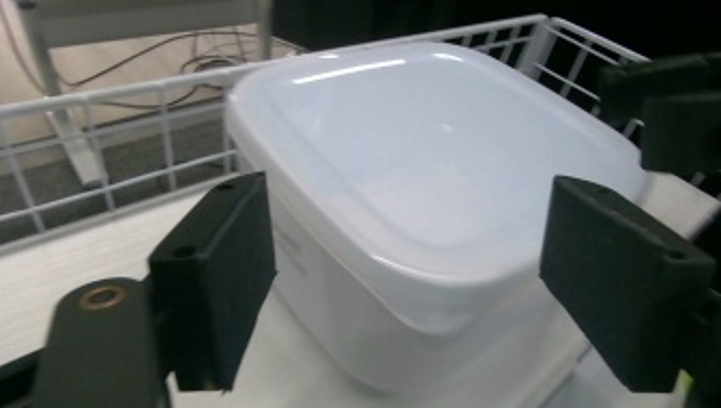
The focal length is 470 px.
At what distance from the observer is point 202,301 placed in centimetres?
7.8

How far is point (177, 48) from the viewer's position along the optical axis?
1.997m

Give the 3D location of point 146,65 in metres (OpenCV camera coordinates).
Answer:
(-0.833, -0.541, 1.866)

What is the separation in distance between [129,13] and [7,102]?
0.510 meters

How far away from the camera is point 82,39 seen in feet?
4.709

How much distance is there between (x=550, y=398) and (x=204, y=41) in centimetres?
206.4

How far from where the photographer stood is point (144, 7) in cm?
147.6

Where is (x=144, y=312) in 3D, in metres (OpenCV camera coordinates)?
(-0.033, 0.017, 0.072)

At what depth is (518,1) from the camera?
0.642m

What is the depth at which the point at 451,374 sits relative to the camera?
0.155 metres

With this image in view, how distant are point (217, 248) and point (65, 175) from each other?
5.103 feet

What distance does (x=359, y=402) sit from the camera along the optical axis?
0.473ft

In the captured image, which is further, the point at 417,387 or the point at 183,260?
the point at 417,387

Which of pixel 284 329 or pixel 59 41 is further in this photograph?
pixel 59 41

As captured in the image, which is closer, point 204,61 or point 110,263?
point 110,263

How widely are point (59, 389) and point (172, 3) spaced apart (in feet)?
5.524

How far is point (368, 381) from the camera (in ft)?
0.487

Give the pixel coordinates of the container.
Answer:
(438, 177)
